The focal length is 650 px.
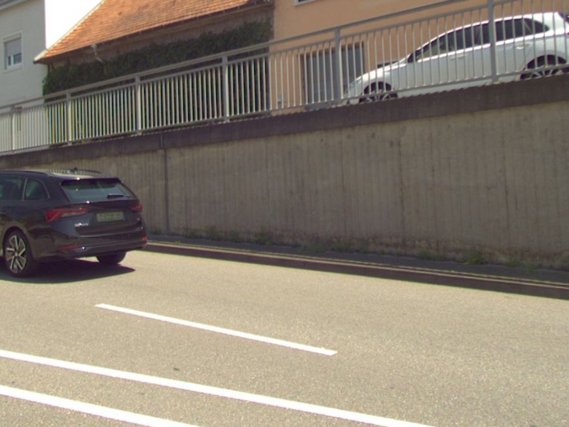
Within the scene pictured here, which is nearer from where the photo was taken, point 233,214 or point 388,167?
point 388,167

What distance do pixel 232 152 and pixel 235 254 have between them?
85.8 inches

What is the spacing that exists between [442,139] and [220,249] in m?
3.96

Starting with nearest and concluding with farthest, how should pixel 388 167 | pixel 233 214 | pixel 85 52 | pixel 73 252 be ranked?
1. pixel 73 252
2. pixel 388 167
3. pixel 233 214
4. pixel 85 52

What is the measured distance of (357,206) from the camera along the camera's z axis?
33.9 ft

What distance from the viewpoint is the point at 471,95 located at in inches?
360

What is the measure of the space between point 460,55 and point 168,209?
5.31m

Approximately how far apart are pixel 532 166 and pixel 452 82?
2.27 meters

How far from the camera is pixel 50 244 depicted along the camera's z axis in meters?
8.20

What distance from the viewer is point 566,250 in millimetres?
8669

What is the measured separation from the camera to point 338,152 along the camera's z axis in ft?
34.5

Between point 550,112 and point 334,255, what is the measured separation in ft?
11.7

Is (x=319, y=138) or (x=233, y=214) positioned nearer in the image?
(x=319, y=138)

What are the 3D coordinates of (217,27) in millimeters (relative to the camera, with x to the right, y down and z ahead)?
(-2204, -5939, 20939)

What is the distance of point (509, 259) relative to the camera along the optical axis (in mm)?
9070

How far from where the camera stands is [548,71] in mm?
9718

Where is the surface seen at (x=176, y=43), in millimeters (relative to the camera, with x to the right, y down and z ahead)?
(-3723, -5681, 21853)

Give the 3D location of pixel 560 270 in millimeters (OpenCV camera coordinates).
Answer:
(3438, 674, 8674)

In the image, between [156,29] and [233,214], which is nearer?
[233,214]

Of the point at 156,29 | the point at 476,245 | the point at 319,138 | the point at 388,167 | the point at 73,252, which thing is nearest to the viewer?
the point at 73,252

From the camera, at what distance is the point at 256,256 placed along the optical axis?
1014 cm

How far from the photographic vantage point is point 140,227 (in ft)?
26.3

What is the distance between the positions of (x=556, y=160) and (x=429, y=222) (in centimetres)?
188
